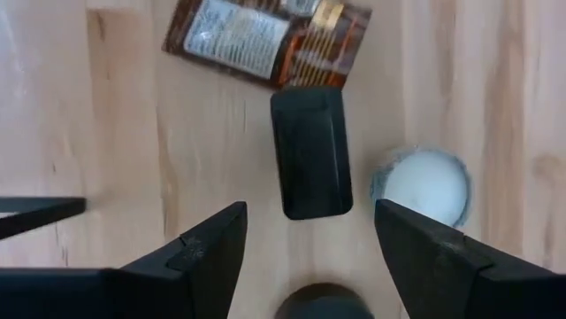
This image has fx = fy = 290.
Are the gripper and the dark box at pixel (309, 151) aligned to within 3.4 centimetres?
Yes.

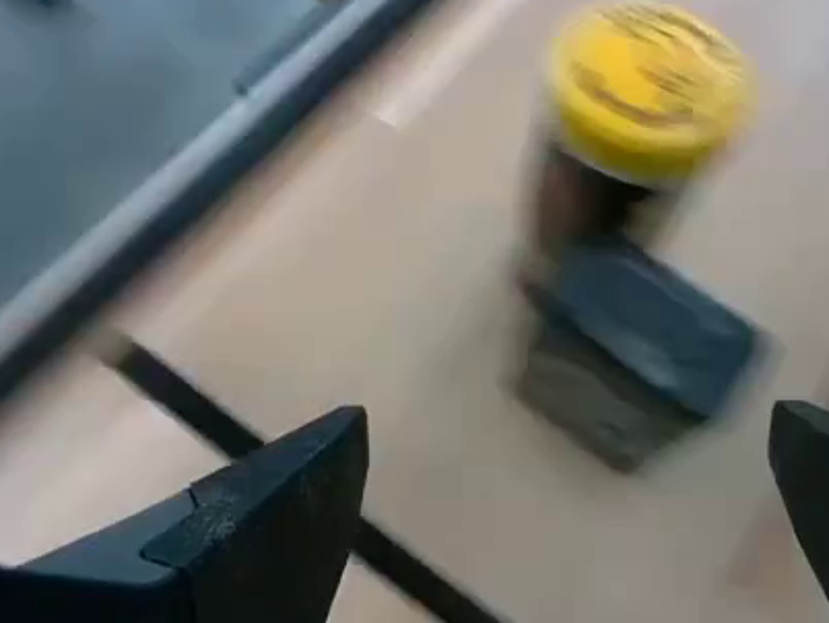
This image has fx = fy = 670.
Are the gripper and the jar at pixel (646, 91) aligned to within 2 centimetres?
No.

